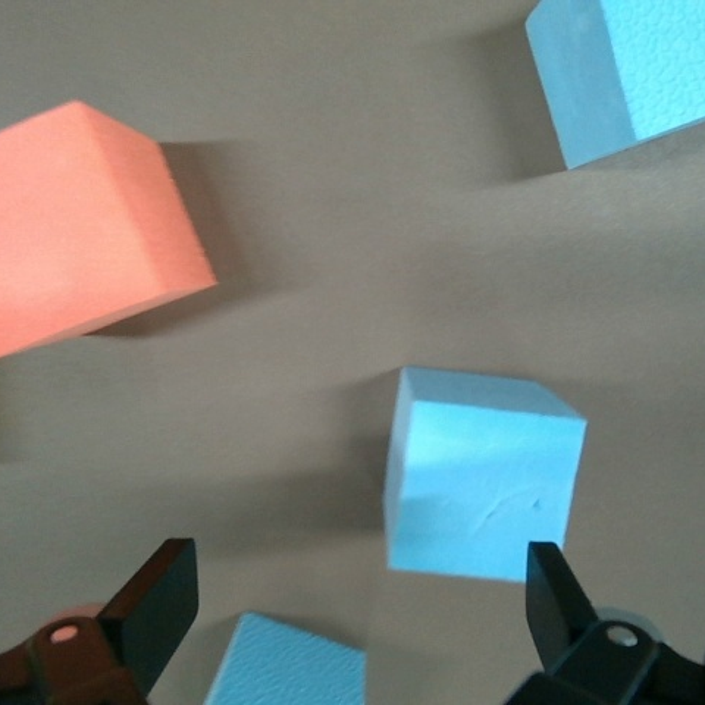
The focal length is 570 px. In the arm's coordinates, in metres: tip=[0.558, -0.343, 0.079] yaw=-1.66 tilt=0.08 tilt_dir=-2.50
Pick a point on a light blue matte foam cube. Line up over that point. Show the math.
Light blue matte foam cube: at (481, 470)
Going straight down, the gripper lands at: (362, 471)
Gap right in the picture ≈ 0.042 m
Gap up in the picture ≈ 0.017 m
Picture right, in the arm's axes = (cos(yaw), sin(yaw)) = (cos(-1.66), sin(-1.66)) = (-0.089, -0.996)
Picture up, in the arm's axes = (-sin(yaw), cos(yaw)) = (0.996, -0.089)
Move = gap right × picture right + gap up × picture up = 0.042 × (-0.089, -0.996) + 0.017 × (0.996, -0.089) = (0.013, -0.043) m
Target = tip + move = (0.558, -0.343) + (0.013, -0.043) = (0.571, -0.386) m
Distance to move = √(0.013² + (-0.043)²) = 0.045 m
Lined up before the move (within 0.02 m)? 0.045 ≥ 0.02, so no
